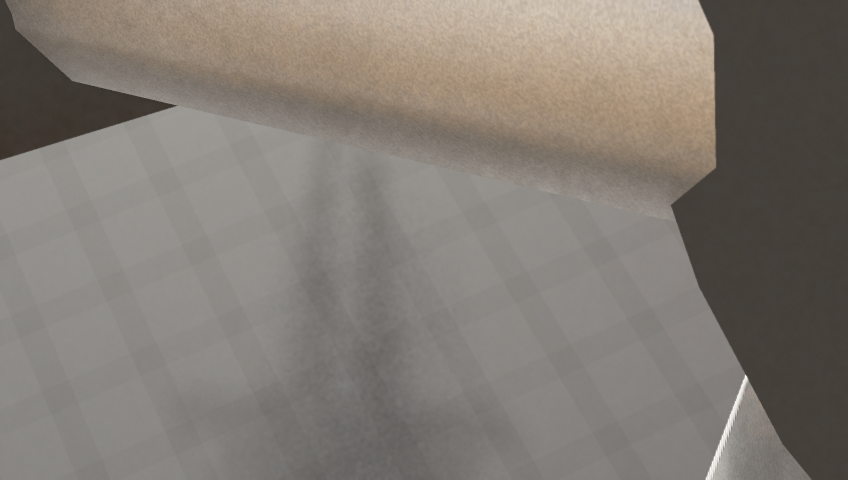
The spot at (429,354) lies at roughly 59.4 centimeters from the camera.
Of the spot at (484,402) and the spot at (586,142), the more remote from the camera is the spot at (484,402).
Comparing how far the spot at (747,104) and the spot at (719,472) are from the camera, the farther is the spot at (719,472).
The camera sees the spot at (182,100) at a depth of 28.3 centimeters.
